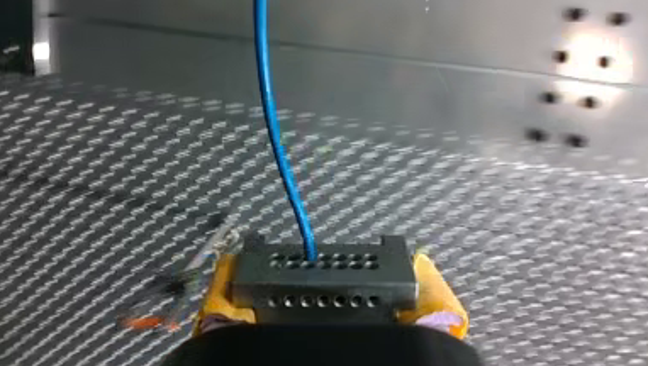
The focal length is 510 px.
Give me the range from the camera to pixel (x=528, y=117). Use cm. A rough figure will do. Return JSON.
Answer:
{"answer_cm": 40}
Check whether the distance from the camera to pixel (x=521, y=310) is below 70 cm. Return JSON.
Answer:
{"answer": true}
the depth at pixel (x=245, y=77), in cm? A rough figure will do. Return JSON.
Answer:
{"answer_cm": 42}
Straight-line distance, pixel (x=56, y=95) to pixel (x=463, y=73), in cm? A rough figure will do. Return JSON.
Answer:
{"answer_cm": 34}
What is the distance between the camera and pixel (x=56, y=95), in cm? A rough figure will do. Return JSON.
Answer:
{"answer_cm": 44}
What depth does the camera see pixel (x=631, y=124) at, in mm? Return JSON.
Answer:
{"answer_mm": 398}
